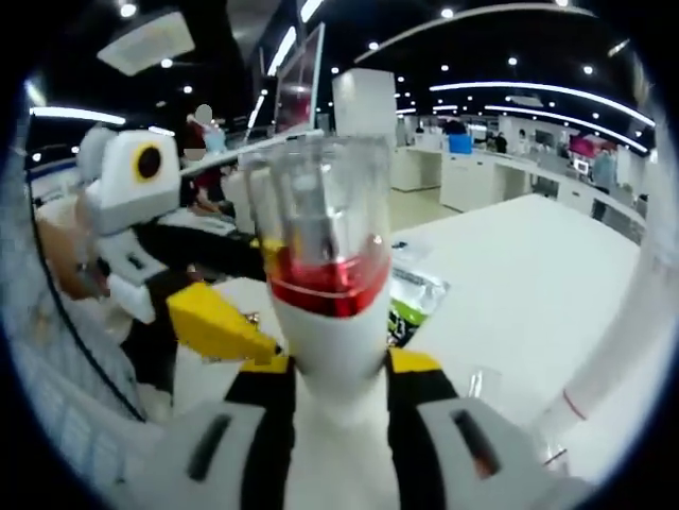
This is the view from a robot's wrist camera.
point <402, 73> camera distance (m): 3.6
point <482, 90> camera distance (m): 3.4
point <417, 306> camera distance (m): 0.2
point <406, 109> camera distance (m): 4.4
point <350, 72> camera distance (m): 3.2
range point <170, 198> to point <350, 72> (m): 4.6
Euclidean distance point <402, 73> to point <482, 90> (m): 2.0
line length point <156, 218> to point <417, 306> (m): 0.3
